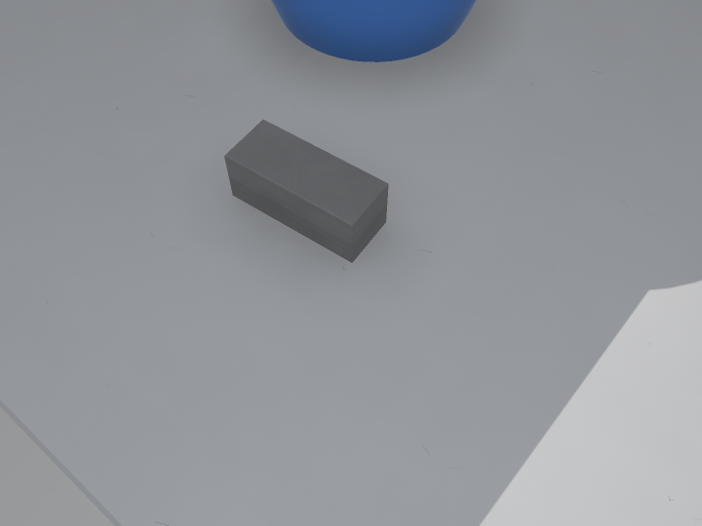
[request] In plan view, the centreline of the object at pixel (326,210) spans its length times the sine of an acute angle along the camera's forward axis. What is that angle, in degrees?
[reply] 35°.
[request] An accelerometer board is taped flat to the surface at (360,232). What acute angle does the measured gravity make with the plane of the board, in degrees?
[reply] 0°.
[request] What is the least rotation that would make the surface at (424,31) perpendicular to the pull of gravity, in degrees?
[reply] 74°.
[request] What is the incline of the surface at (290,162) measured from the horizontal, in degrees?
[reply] 0°.
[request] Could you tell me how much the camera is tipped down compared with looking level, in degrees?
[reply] 56°.
